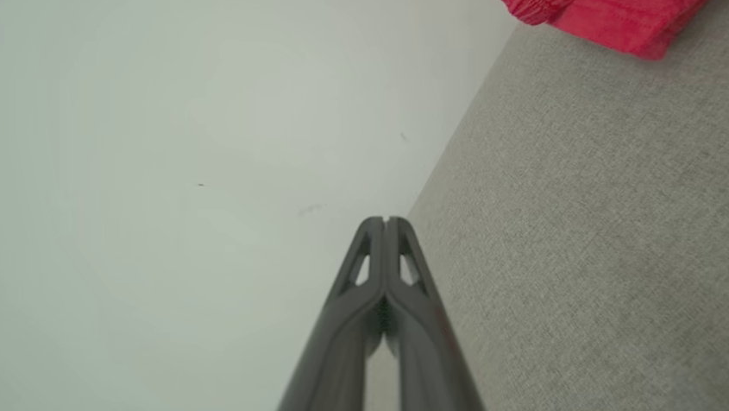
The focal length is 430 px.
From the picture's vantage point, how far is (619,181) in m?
0.202

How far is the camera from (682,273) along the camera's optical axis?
16.0cm

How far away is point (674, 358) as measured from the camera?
0.154 meters

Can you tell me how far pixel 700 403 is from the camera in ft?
0.466

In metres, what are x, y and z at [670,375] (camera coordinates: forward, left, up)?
(0.154, -0.113, -0.063)

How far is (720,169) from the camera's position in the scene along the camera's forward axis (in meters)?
0.157

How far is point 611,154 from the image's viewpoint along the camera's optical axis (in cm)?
21.0

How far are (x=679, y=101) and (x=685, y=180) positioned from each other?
0.040 m

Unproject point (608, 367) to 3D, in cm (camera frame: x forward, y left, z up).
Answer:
(18.1, -10.4, -6.9)

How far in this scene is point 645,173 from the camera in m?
0.189

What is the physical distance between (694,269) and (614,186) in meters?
0.059

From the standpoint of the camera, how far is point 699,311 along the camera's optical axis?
15.0 cm

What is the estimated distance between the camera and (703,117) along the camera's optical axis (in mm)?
170

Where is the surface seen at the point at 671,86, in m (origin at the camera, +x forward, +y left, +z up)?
(0.188, -0.146, 0.056)
